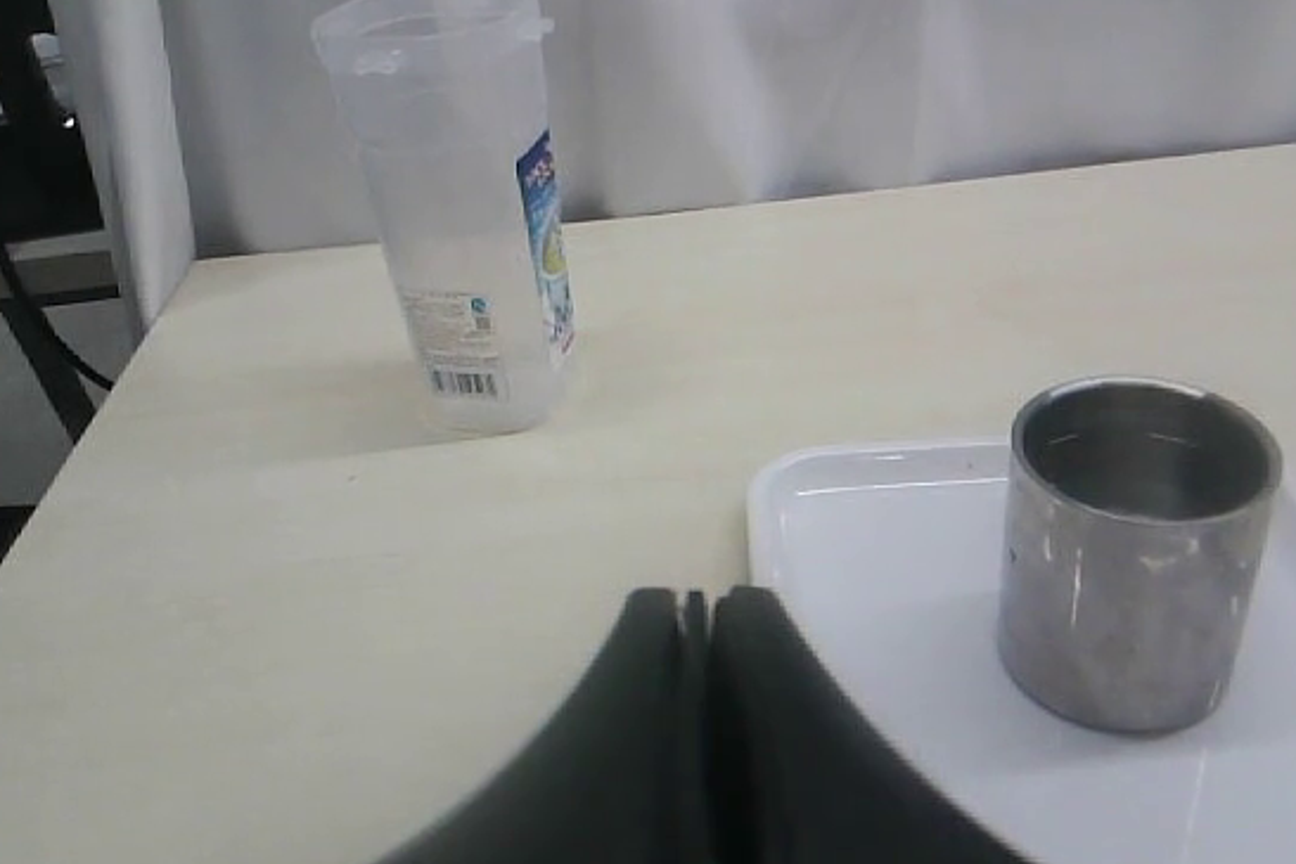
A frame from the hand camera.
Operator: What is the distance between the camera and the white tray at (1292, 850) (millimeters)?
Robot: approx. 305 mm
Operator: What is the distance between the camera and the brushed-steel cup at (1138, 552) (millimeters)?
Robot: approx. 304 mm
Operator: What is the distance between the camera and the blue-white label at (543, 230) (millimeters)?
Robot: approx. 465 mm
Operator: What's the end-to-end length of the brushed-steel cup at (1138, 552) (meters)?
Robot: approx. 0.102 m
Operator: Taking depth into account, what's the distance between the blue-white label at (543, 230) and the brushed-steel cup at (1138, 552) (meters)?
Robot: approx. 0.264 m
